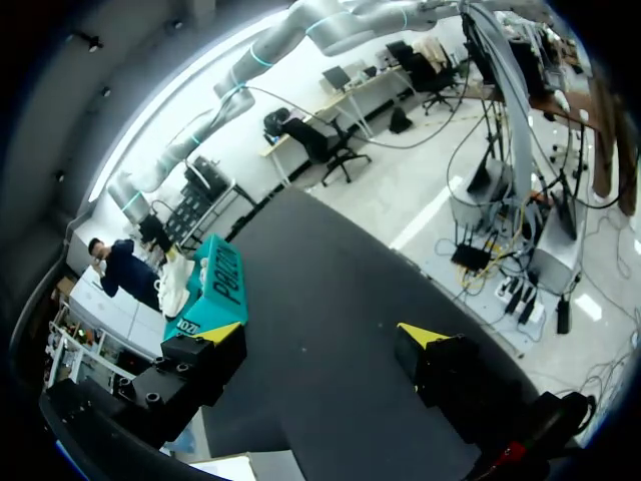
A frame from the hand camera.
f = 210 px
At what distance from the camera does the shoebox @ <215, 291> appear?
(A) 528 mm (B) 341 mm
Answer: A
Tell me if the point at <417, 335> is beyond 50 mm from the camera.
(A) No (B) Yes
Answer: B
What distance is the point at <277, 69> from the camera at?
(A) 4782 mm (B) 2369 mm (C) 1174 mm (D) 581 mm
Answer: B
